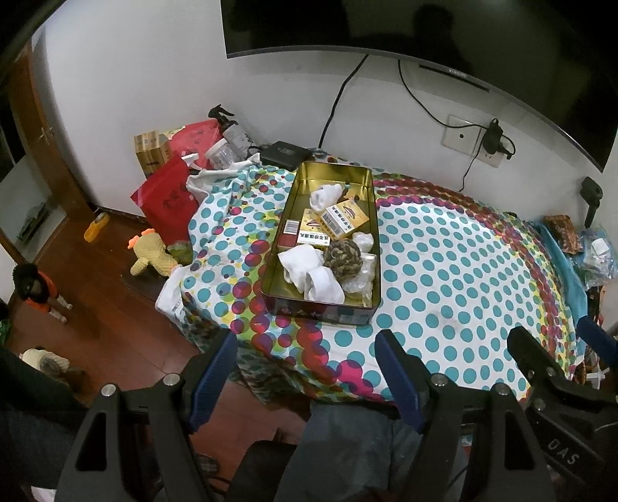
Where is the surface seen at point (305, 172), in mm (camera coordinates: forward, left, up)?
(501, 0, 209)

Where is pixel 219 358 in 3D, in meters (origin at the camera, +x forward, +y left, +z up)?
(0.089, 0.036, -0.038)

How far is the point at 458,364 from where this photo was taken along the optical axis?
276 millimetres

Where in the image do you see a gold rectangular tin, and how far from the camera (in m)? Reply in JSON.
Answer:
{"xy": [370, 247], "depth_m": 0.352}

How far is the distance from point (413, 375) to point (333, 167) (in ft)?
1.60

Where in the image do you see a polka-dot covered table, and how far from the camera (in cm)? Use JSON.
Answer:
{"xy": [463, 278], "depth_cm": 36.5}

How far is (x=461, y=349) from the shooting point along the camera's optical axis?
0.948 feet

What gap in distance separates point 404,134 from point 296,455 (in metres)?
0.70

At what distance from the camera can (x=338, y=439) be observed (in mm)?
292

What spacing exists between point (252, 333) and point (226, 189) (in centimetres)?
33.4

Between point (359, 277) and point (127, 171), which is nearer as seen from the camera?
point (359, 277)

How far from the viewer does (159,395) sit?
0.206 feet

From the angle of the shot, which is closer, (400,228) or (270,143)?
(400,228)

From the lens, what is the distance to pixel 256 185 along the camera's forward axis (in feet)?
1.70

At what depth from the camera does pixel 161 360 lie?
2.712ft

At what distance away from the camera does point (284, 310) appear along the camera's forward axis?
0.32 m

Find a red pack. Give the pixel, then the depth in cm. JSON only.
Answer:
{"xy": [287, 233], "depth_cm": 37.9}

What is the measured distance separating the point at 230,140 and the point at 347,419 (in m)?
0.70

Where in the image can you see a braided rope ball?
(343,257)

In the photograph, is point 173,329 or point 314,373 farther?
point 173,329

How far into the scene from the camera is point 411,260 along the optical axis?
39.0 centimetres

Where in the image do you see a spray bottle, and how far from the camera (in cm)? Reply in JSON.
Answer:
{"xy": [231, 128], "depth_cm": 54.6}
